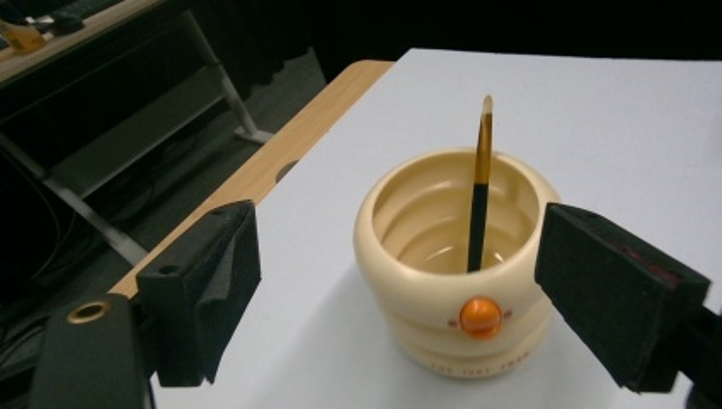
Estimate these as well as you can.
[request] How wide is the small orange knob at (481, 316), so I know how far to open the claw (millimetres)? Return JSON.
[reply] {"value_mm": 17}
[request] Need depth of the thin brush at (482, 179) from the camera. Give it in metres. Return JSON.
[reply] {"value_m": 0.187}
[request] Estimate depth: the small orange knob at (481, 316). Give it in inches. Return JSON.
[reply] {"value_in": 5.8}
